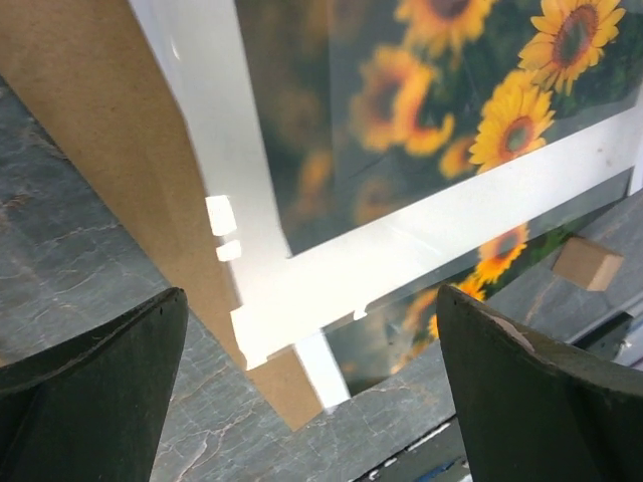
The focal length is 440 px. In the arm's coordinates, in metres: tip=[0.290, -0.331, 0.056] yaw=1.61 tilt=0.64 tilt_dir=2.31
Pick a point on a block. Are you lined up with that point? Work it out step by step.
Block: pixel (588, 263)
Going straight down, the gripper lands at: (260, 245)
Gap right in the image ≈ 0.243 m
Gap up in the image ≈ -0.075 m
Image right, in the arm's axes = (cos(yaw), sin(yaw)) = (cos(1.61), sin(1.61)) = (-0.039, 0.999)
Image up, in the arm's axes = (-sin(yaw), cos(yaw)) = (-0.999, -0.039)
Move = gap right × image right + gap up × image up = 0.243 × (-0.039, 0.999) + (-0.075) × (-0.999, -0.039) = (0.065, 0.246) m
Goal = tip + move = (0.290, -0.331) + (0.065, 0.246) = (0.355, -0.085) m
Length of the move = √(0.065² + 0.246²) = 0.254 m
Lined up (within 0.02 m)? 0.254 ≥ 0.02, so no
